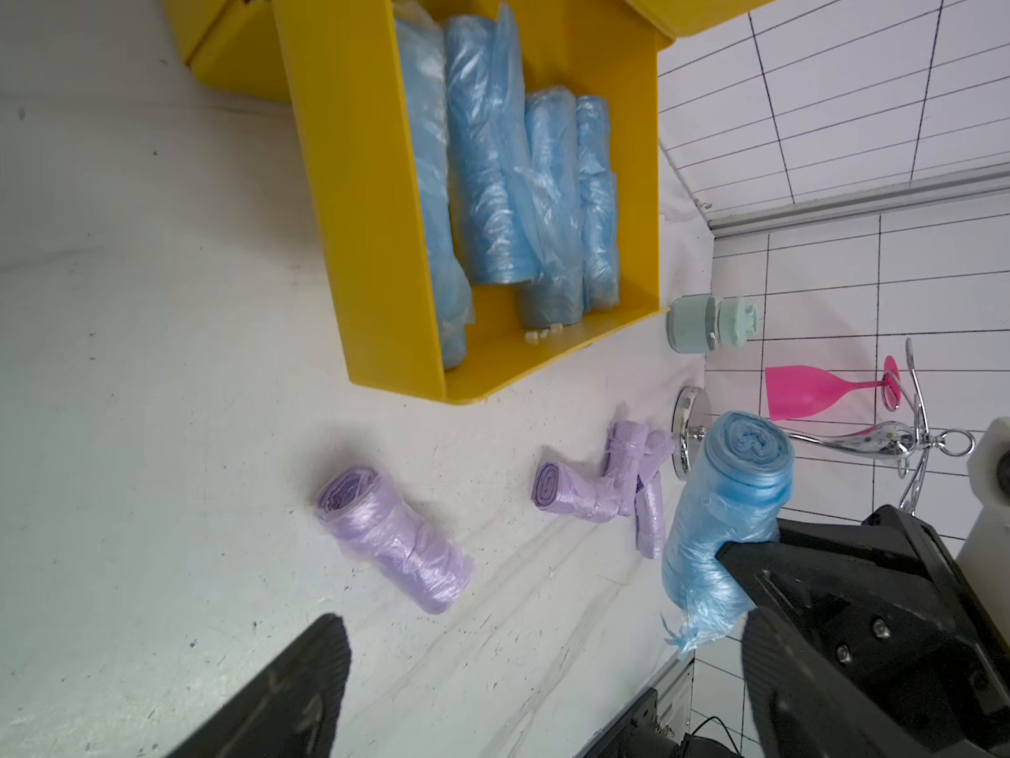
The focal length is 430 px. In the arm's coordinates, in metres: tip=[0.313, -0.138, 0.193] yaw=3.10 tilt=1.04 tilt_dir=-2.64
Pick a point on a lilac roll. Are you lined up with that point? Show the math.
Lilac roll: pixel (367, 516)
Going straight down, the gripper lands at: (217, 502)
Gap right in the picture ≈ 0.053 m
Gap up in the picture ≈ -0.013 m
Picture right, in the arm's axes = (cos(yaw), sin(yaw)) = (cos(3.10), sin(3.10)) = (-0.999, 0.042)
Picture up, in the arm's axes = (-sin(yaw), cos(yaw)) = (-0.042, -0.999)
Move = gap right × picture right + gap up × picture up = 0.053 × (-0.999, 0.042) + (-0.013) × (-0.042, -0.999) = (-0.052, 0.015) m
Goal = tip + move = (0.313, -0.138) + (-0.052, 0.015) = (0.261, -0.123) m
Distance to move = √((-0.052)² + 0.015²) = 0.054 m
Lined up (within 0.02 m)? 0.054 ≥ 0.02, so no
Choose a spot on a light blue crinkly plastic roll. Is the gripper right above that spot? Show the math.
Light blue crinkly plastic roll: pixel (485, 88)
Going straight down, the gripper lands at: (217, 502)
Gap right in the picture ≈ 0.052 m
Gap up in the picture ≈ 0.160 m
Picture right, in the arm's axes = (cos(yaw), sin(yaw)) = (cos(3.10), sin(3.10)) = (-0.999, 0.042)
Picture up, in the arm's axes = (-sin(yaw), cos(yaw)) = (-0.042, -0.999)
Move = gap right × picture right + gap up × picture up = 0.052 × (-0.999, 0.042) + 0.160 × (-0.042, -0.999) = (-0.059, -0.158) m
Goal = tip + move = (0.313, -0.138) + (-0.059, -0.158) = (0.254, -0.296) m
Distance to move = √((-0.059)² + (-0.158)²) = 0.169 m
Lined up (within 0.02 m)? 0.169 ≥ 0.02, so no
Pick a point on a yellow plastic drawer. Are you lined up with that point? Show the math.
Yellow plastic drawer: pixel (592, 46)
Going straight down, the gripper lands at: (217, 502)
Gap right in the picture ≈ 0.150 m
Gap up in the picture ≈ 0.234 m
Picture right, in the arm's axes = (cos(yaw), sin(yaw)) = (cos(3.10), sin(3.10)) = (-0.999, 0.042)
Picture up, in the arm's axes = (-sin(yaw), cos(yaw)) = (-0.042, -0.999)
Move = gap right × picture right + gap up × picture up = 0.150 × (-0.999, 0.042) + 0.234 × (-0.042, -0.999) = (-0.160, -0.227) m
Goal = tip + move = (0.313, -0.138) + (-0.160, -0.227) = (0.153, -0.365) m
Distance to move = √((-0.160)² + (-0.227)²) = 0.278 m
Lined up (within 0.02 m)? 0.278 ≥ 0.02, so no
